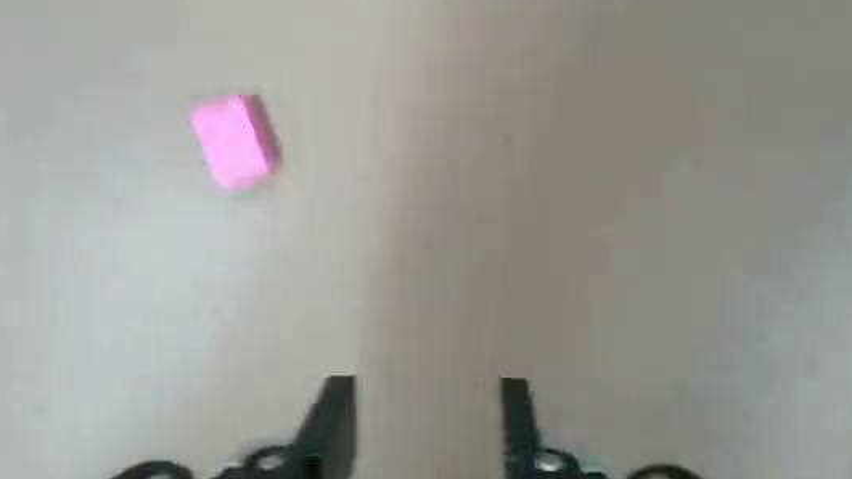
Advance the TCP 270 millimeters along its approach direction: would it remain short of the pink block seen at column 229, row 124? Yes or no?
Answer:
No
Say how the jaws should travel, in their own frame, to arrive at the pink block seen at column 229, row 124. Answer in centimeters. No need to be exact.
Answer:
left by 9, up by 7 and forward by 11
